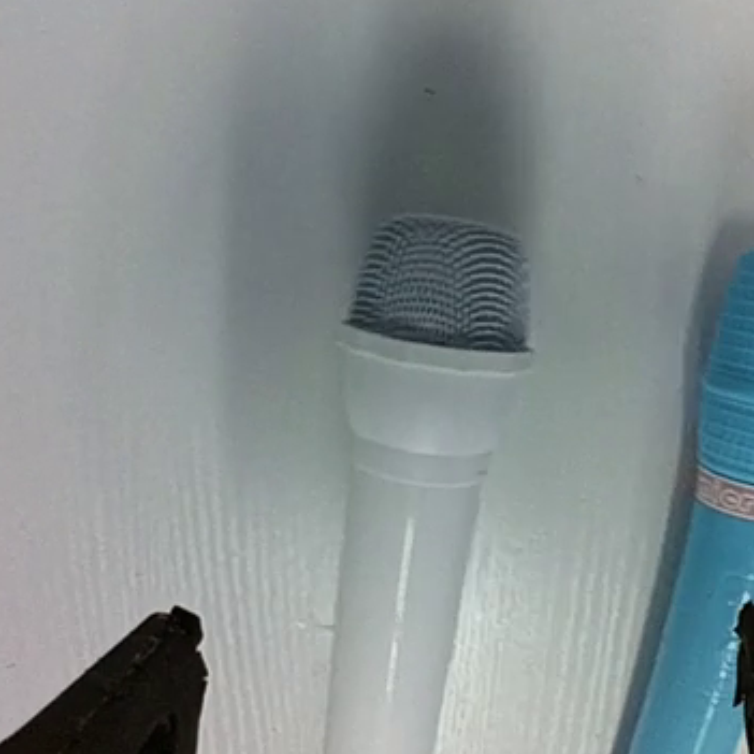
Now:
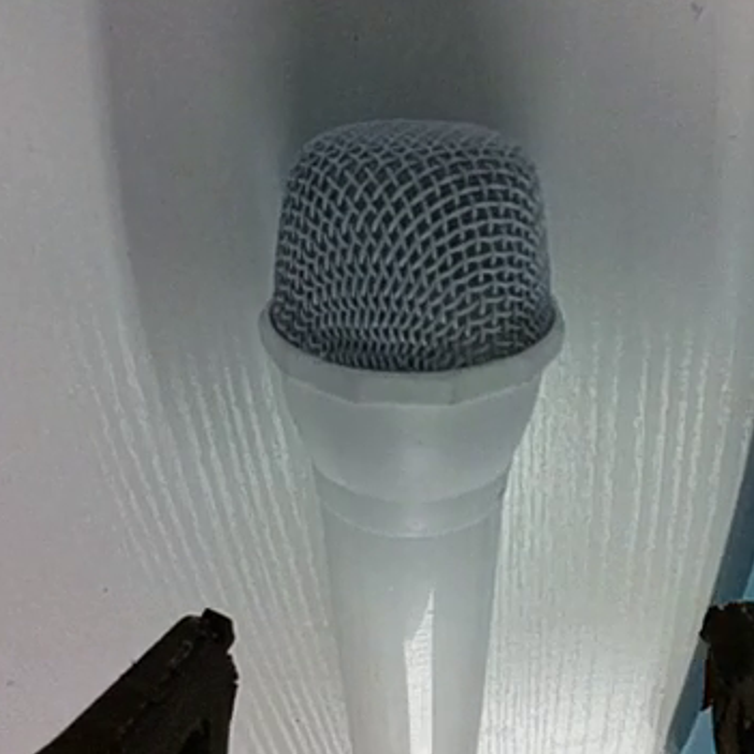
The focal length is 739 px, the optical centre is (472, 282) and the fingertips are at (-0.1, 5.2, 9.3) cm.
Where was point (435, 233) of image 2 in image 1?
[465, 264]
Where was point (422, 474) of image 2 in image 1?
[435, 428]
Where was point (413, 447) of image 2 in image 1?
[432, 404]
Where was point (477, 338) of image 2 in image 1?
[483, 334]
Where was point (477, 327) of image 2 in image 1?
[484, 327]
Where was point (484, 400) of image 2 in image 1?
[483, 376]
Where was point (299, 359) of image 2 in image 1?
[365, 337]
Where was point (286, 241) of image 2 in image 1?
[370, 269]
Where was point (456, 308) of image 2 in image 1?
[471, 311]
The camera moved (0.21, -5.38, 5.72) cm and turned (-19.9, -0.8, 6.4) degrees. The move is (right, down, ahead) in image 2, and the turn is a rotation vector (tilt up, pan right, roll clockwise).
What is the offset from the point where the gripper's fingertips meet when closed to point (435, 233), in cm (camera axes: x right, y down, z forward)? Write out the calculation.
In image 1: (465, 264)
Lens distortion: small
Without the rotation = (465, 264) rotated by (19.9, 0.8, -6.4) degrees = (458, -5)
Shift in y = -5 - 233 = -238 px
Pixels from centre = -5 - 282 = -287 px
Depth = (focal length × move down - pixels from centre × move ahead) / shift = (739 × (-5.38) - (-287) × 5.72) / (-238) = (-3975.82 - (-1641.64)) / (-238) = -2334.18 / (-238) = 9.8 cm
Right of the camera = (x - centre x) × depth / focal length = (435 - 472) × 9.8 / 739 = -0.5 cm
Down from the camera = (y - centre y) × depth / focal length = (233 - 282) × 9.8 / 739 = -0.6 cm
From the fingertips = (right, down, depth) - fingertips = (-0.5, -0.6, 9.8) - (-0.1, 5.2, 9.3) = (-0.4, -5.8, 0.5) cm
If I closed now, would that point be between the fingertips? no
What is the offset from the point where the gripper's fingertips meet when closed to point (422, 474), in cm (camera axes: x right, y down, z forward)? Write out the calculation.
In image 1: (435, 428)
Lens distortion: small
Without the rotation = (435, 428) rotated by (19.9, 0.8, -6.4) degrees = (448, 172)
Shift in y = 172 - 474 = -302 px
Pixels from centre = 172 - 282 = -110 px
Depth = (focal length × move down - pixels from centre × move ahead) / shift = (739 × (-5.38) - (-110) × 5.72) / (-302) = (-3975.82 - (-629.2)) / (-302) = -3346.62 / (-302) = 11.1 cm
Right of the camera = (x - centre x) × depth / focal length = (422 - 472) × 11.1 / 739 = -0.8 cm
Down from the camera = (y - centre y) × depth / focal length = (474 - 282) × 11.1 / 739 = 2.9 cm
From the fingertips = (right, down, depth) - fingertips = (-0.8, 2.9, 11.1) - (-0.1, 5.2, 9.3) = (-0.7, -2.3, 1.8) cm
If I closed now, would that point be between the fingertips? no
